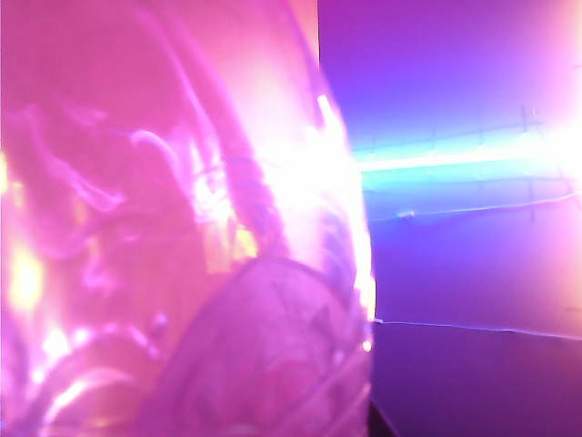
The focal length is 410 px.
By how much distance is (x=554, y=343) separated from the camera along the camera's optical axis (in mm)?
1403

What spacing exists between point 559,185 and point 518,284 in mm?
367

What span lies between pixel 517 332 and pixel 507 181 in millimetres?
530

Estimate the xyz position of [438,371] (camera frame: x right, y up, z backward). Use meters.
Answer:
(0.527, -0.571, -1.536)

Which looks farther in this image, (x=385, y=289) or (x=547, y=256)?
(x=385, y=289)

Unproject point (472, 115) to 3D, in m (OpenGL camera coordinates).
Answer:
(0.640, 0.370, -1.509)

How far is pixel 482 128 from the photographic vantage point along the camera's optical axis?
150.2 cm

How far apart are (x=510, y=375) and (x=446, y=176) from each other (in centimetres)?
73.8

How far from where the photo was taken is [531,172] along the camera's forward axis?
1.46 metres

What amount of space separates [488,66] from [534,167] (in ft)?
1.30

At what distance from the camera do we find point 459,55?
1520 millimetres

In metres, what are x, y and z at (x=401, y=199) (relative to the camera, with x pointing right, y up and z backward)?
(0.411, 0.068, -1.614)

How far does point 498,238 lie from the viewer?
1.49m

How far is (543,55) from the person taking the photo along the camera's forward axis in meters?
1.43

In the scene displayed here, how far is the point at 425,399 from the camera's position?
1548mm

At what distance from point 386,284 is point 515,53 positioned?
948 mm

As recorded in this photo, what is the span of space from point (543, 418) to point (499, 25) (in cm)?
136.8

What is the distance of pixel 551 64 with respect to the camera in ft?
4.65

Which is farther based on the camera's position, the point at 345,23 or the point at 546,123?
the point at 345,23

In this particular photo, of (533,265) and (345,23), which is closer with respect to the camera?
(533,265)

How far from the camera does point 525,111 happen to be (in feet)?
4.75
